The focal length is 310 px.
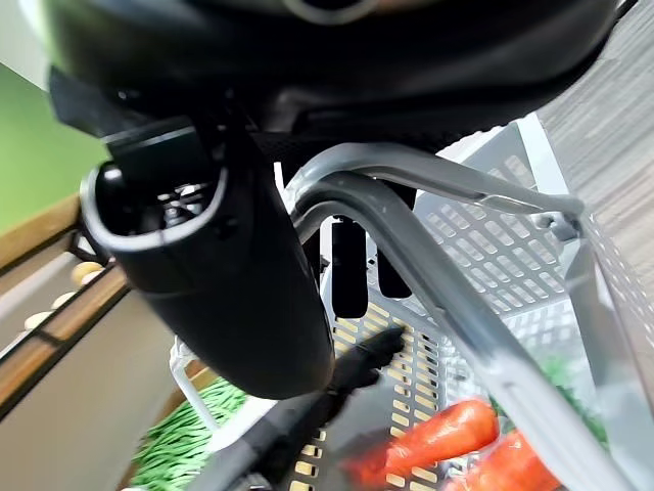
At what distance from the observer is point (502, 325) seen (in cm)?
8.4

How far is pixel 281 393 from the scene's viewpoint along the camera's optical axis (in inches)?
3.39

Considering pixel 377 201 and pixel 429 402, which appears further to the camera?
pixel 429 402

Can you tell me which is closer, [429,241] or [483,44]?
[483,44]

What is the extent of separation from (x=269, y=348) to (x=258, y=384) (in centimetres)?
1.5

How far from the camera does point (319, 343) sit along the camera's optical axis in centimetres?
7.9

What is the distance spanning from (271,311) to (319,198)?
31 millimetres

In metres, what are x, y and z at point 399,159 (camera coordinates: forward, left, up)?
(0.073, -0.017, 0.023)

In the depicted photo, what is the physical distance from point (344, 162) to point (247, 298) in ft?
0.12

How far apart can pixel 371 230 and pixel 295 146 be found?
0.03m

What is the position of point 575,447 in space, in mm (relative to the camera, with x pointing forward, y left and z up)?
(83, -68, -52)

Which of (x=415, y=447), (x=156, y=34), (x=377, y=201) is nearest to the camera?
(x=156, y=34)

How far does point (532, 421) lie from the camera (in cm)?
8.5

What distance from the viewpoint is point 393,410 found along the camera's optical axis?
329 mm

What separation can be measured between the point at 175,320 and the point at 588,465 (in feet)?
0.37

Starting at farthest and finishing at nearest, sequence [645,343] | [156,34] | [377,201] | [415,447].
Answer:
[415,447] > [645,343] > [377,201] > [156,34]

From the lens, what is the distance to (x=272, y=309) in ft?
0.21

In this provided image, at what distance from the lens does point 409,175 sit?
0.08 m

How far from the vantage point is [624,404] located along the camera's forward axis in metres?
0.13

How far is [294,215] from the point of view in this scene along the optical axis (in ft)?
0.31

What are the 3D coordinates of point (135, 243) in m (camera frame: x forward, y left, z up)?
(0.049, 0.030, 0.002)

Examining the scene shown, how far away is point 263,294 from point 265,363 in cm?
2.3

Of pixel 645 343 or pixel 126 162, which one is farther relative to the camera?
pixel 645 343
